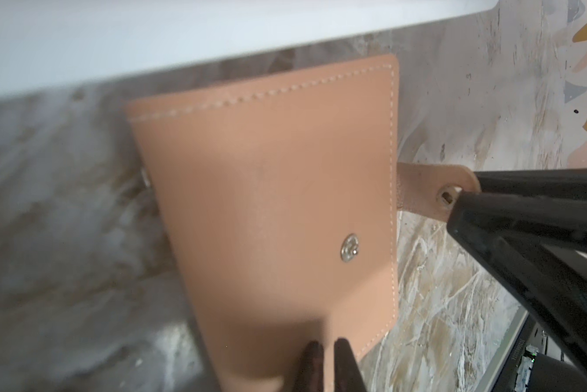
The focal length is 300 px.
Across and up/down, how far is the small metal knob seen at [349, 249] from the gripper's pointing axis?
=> right by 7 mm, up by 28 mm
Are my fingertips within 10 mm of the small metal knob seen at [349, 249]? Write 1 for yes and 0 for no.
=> 0
